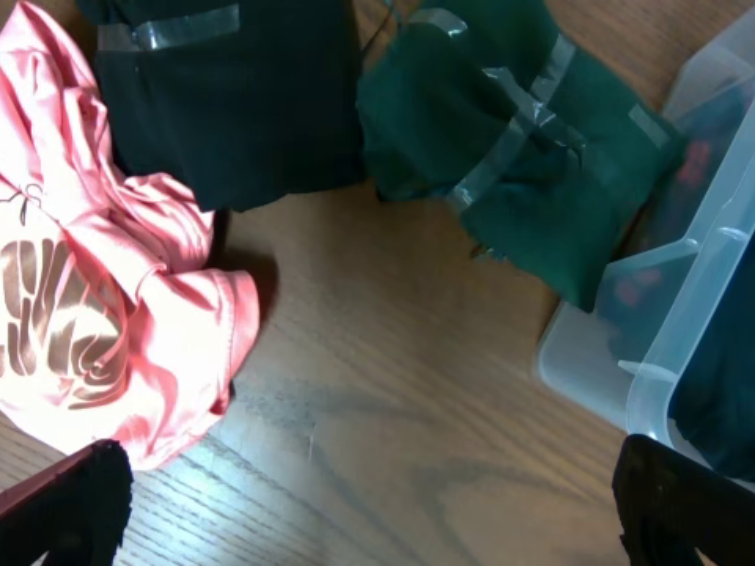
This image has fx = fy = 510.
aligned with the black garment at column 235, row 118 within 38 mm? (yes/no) no
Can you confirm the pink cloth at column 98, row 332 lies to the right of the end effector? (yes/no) no
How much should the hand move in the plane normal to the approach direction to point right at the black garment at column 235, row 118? left 62 mm; up 35 mm
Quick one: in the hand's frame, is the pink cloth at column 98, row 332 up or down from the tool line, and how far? down 44 mm
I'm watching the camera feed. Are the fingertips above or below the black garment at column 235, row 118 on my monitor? below
